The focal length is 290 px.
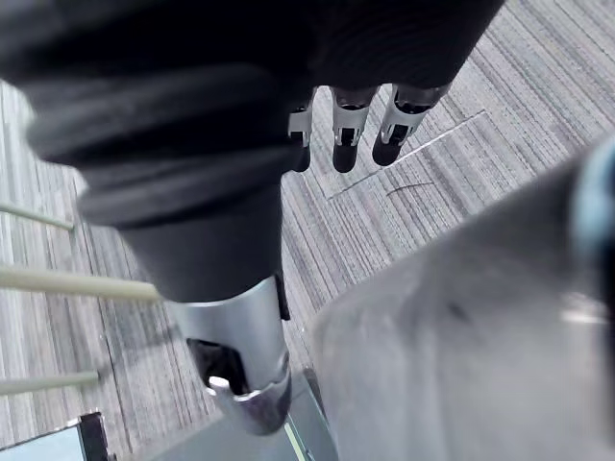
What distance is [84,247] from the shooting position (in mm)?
783

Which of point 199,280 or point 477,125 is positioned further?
point 477,125

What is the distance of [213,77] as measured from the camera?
0.140 feet

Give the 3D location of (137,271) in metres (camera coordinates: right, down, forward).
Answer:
(-0.386, 0.072, 0.700)

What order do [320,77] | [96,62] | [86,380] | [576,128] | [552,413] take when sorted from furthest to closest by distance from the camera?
[86,380]
[576,128]
[552,413]
[320,77]
[96,62]

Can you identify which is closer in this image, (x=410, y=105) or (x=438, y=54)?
(x=438, y=54)

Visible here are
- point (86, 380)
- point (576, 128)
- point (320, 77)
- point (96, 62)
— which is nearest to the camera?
point (96, 62)

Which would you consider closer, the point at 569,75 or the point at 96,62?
the point at 96,62

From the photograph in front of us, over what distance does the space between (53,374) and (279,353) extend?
0.953m

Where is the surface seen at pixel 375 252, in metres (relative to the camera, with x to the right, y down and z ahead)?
(0.136, 0.019, 0.516)

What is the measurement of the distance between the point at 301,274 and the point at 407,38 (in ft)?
1.644

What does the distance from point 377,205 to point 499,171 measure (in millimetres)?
198

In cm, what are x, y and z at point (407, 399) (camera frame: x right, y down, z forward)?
(6.0, 8.7, 16.0)

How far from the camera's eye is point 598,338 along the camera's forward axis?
0.123 m

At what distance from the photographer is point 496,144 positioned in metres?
0.483

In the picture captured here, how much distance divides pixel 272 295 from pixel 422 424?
0.445 ft

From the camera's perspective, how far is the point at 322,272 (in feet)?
1.781

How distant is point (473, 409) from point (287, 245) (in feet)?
1.518

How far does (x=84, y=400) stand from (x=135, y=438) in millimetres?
181

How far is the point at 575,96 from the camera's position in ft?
1.498

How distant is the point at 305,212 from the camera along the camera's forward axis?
577 millimetres

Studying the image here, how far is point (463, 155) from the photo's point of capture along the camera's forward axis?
49.7 centimetres

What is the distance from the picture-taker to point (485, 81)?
507 millimetres
